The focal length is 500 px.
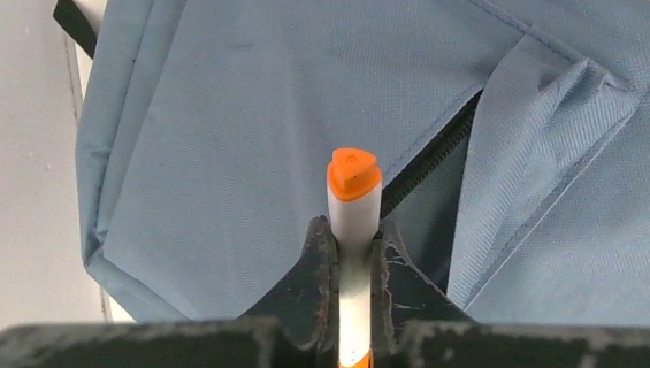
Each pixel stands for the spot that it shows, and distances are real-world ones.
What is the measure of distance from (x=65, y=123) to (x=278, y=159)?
1.091ft

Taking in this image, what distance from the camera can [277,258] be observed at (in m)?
0.217

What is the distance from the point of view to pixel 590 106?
0.152 meters

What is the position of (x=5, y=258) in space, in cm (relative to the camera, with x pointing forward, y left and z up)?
(43.1, 26.3, -6.1)

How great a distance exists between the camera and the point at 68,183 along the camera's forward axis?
0.470m

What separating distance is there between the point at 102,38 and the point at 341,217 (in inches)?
8.94

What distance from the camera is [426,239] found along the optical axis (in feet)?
0.674

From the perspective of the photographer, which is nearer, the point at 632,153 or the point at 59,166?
the point at 632,153

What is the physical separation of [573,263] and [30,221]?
17.13 inches

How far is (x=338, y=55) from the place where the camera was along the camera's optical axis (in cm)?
18.2

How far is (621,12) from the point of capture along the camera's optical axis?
6.00 inches

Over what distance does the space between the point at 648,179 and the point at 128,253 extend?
258 millimetres

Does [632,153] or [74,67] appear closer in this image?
[632,153]

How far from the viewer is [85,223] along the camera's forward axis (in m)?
0.323

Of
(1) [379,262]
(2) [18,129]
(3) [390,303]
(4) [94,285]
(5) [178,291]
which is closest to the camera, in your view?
(3) [390,303]

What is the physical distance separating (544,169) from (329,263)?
106mm

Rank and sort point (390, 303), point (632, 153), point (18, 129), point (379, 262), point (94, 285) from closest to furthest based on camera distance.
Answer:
point (390, 303) < point (379, 262) < point (632, 153) < point (18, 129) < point (94, 285)

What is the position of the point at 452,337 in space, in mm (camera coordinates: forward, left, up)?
(33, -9, -10)

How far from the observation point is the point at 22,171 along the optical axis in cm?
43.3

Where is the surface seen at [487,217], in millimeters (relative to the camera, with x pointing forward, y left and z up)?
(173, -58, -12)

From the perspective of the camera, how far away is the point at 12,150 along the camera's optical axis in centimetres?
42.3

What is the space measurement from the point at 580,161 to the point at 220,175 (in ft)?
0.501

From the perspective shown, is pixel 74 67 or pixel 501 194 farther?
pixel 74 67
